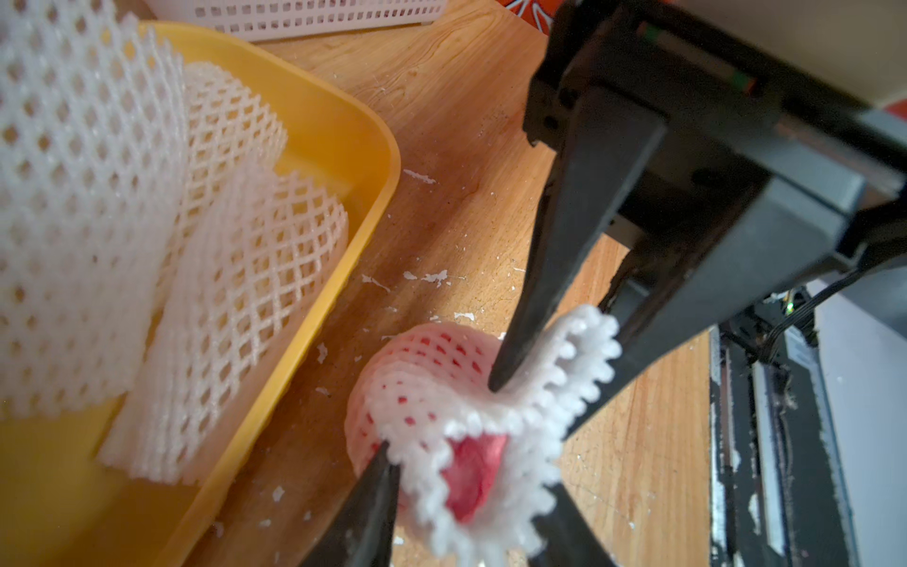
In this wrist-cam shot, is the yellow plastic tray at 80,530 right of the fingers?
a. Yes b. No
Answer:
b
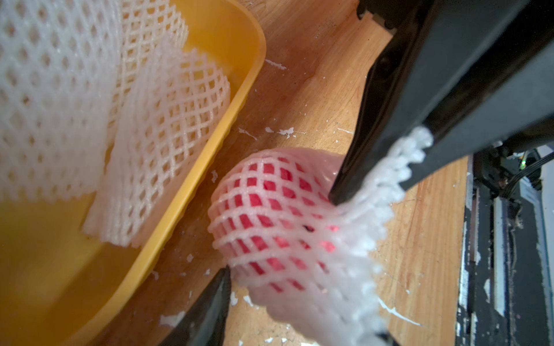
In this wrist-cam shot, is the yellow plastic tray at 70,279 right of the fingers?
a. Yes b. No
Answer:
b
